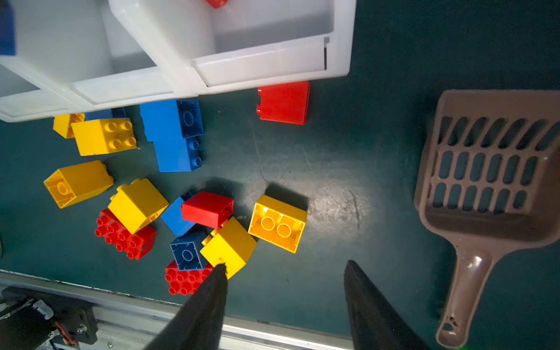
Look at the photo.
### Measuring sideways from the yellow brick at (76, 183), which edge of the frame, right or left, could a ruler reach only in the longest distance?
right

### Which word, right or left, makes 'the yellow brick at (76, 183) is not to the ___ of the gripper' false from the camera's view?
left

